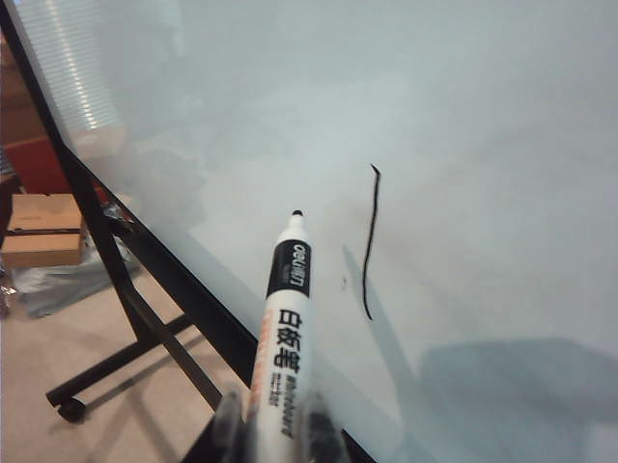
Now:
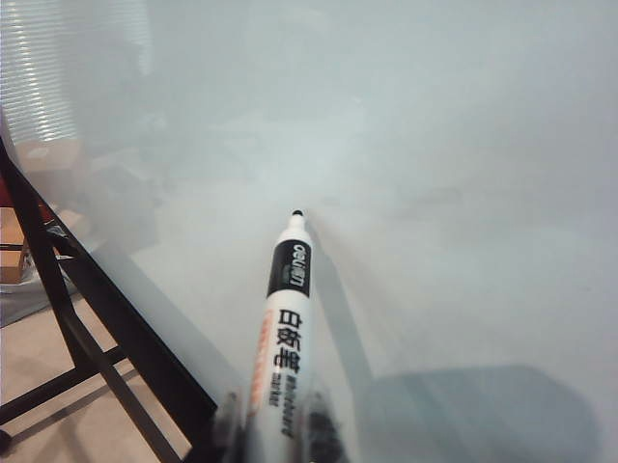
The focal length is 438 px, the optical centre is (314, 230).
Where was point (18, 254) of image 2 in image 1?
[77, 237]
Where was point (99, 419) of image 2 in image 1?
[163, 387]
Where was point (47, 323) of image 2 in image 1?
[109, 300]
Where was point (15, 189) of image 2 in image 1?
[72, 174]
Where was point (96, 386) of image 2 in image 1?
[159, 356]
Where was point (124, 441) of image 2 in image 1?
[187, 407]
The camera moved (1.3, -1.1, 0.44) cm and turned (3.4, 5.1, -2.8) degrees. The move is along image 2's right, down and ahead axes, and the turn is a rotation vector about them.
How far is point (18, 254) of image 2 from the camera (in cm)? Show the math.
Match in image 1: (77, 237)
Lens distortion: small
Corrected for the turn = (77, 237) rotated by (-3.4, -5.1, 2.8) degrees = (23, 251)
Parallax in x = 23 − 18 = 5 px, too small to triangulate
Depth by eye ≈ 157.1 cm
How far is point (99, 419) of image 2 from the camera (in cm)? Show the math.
Match in image 1: (163, 387)
Lens distortion: small
Corrected for the turn = (163, 387) rotated by (-3.4, -5.1, 2.8) degrees = (105, 414)
Parallax in x = 105 − 99 = 6 px, too small to triangulate
Depth by eye ≈ 124.7 cm
